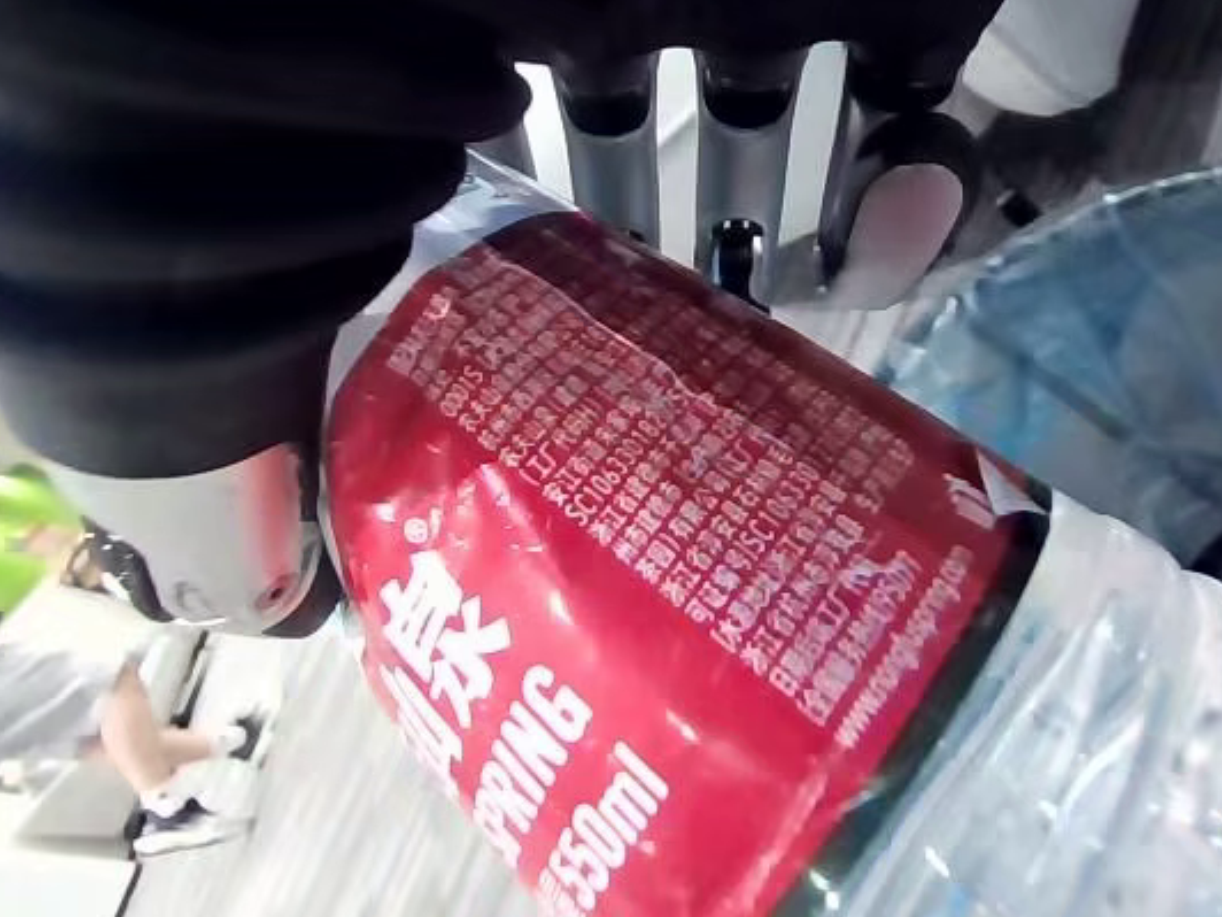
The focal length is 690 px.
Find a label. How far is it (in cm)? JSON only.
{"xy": [690, 552], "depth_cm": 6.9}
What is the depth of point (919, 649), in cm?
6.5
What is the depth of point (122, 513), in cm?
7.8
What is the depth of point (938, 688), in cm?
6.4
